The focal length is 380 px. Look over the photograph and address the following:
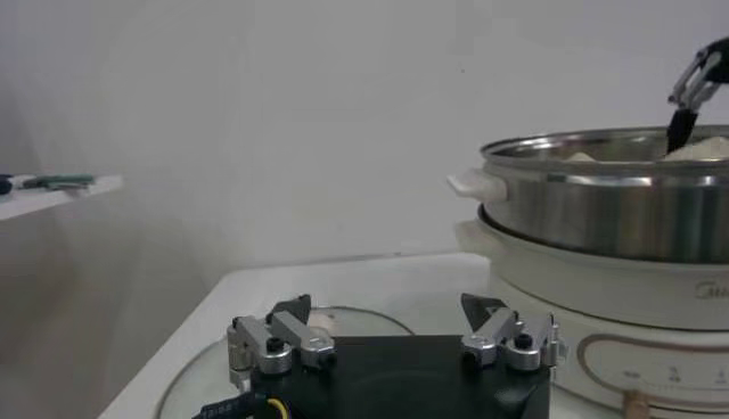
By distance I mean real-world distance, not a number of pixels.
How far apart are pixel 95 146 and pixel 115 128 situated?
53mm

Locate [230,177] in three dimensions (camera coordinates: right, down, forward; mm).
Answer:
(-250, -66, 680)

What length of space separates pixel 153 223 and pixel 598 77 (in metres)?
0.844

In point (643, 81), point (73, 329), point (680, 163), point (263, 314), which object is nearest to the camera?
point (680, 163)

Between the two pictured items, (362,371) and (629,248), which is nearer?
(362,371)

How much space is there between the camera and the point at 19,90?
0.637m

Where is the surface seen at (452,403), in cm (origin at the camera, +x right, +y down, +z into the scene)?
(2.9, 6.5, 12.8)

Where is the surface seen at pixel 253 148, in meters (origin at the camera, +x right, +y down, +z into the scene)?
(-0.205, -0.115, 0.667)

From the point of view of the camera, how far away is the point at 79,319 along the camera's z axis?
0.756m

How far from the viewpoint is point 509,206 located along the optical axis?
0.347m

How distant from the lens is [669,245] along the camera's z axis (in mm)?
261

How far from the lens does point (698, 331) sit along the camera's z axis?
0.279m

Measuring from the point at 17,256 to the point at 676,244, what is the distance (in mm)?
1004

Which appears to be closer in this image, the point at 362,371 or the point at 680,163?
the point at 362,371

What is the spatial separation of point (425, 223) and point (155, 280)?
54.1 cm

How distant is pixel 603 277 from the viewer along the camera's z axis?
0.960 feet

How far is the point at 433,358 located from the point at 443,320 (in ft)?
1.142

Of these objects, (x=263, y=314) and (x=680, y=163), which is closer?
(x=680, y=163)

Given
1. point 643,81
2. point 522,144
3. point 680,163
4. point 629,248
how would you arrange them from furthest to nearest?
point 643,81 → point 522,144 → point 629,248 → point 680,163

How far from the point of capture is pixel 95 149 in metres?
0.666

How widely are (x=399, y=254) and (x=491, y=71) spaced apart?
0.363 meters

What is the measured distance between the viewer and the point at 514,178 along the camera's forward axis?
0.333 m

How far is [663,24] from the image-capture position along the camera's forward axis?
616 millimetres
